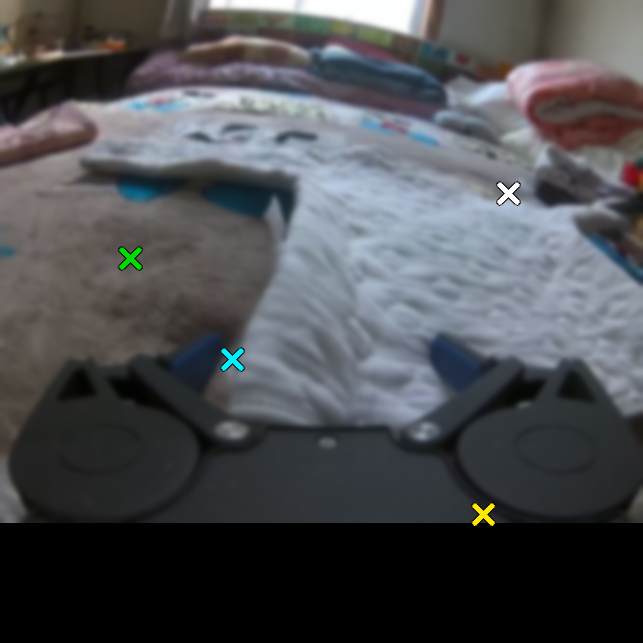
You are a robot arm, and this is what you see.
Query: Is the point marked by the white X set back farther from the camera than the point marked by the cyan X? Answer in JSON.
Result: {"estimate": true}
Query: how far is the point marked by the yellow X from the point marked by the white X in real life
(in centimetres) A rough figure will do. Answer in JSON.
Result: {"estimate_cm": 51}
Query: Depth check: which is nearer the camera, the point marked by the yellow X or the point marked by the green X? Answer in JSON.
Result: {"estimate": "point marked by the yellow X"}
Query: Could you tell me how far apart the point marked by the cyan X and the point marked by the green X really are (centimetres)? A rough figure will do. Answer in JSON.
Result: {"estimate_cm": 9}
